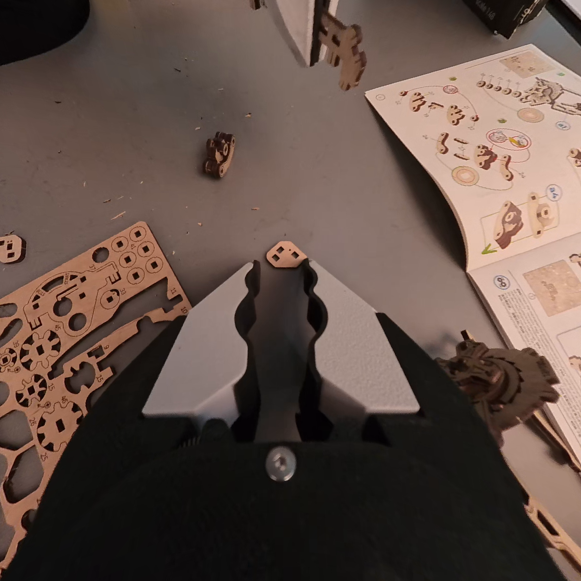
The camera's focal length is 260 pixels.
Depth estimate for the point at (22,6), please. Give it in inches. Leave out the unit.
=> 7.2
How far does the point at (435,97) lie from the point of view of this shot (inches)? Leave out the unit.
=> 7.2
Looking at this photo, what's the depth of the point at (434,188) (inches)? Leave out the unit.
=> 6.7
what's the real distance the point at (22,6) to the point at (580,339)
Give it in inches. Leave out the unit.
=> 17.1
